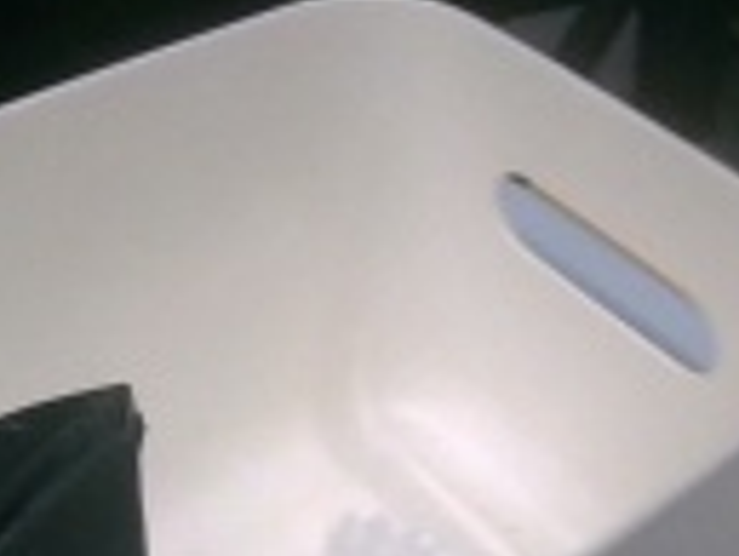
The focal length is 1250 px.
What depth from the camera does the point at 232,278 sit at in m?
0.368

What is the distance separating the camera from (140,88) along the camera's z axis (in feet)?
1.048

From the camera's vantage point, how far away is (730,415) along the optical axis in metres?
0.292

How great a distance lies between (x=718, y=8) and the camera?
1493mm

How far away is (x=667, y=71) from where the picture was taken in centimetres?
156.0

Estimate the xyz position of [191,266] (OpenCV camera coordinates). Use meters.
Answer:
(-0.048, -0.002, 0.358)

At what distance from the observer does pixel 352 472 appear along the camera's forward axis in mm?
404

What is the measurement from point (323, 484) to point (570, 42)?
1.185 m

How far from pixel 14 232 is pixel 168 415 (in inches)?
3.32

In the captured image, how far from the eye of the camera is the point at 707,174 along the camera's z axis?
27.1 cm

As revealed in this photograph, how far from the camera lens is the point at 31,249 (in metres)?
0.326

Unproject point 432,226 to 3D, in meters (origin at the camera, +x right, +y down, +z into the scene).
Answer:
(0.019, -0.015, 0.366)

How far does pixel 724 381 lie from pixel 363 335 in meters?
0.139

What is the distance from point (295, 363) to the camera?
1.312 ft

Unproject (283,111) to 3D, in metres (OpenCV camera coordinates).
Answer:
(-0.022, -0.044, 0.346)
